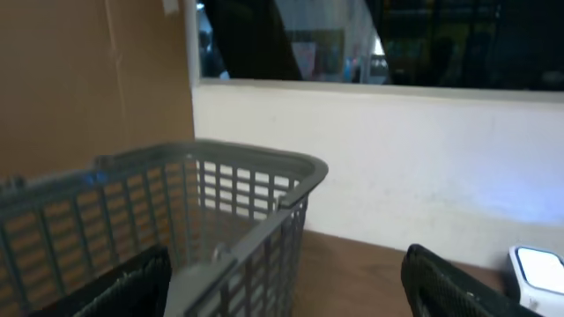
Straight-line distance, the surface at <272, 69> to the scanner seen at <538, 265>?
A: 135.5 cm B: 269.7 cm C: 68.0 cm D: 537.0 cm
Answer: C
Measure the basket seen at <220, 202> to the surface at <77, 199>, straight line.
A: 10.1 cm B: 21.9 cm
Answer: B
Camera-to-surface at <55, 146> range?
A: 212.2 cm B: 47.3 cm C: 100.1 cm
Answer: B
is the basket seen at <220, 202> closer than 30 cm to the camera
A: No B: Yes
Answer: A
